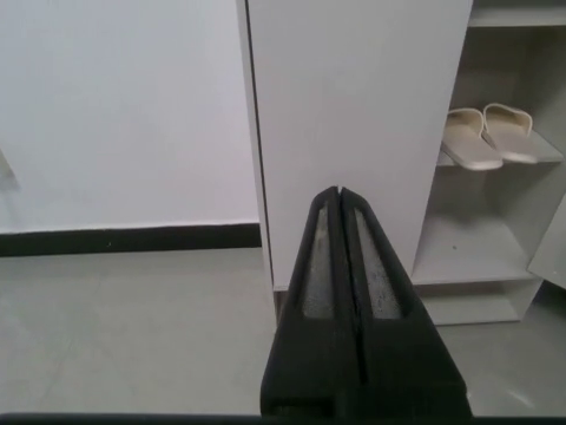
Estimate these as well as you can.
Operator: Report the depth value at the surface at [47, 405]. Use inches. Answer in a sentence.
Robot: The surface at [47, 405] lies at roughly 26.7 in from the camera.
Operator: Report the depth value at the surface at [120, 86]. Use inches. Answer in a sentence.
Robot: The surface at [120, 86] lies at roughly 28.6 in from the camera.
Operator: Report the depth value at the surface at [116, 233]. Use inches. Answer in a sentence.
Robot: The surface at [116, 233] lies at roughly 35.7 in from the camera.
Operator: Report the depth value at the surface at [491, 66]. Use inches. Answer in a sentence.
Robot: The surface at [491, 66] lies at roughly 27.4 in from the camera.
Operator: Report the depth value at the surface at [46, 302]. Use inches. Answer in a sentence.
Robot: The surface at [46, 302] lies at roughly 33.6 in from the camera.
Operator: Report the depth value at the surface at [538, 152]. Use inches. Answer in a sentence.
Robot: The surface at [538, 152] lies at roughly 22.6 in from the camera.
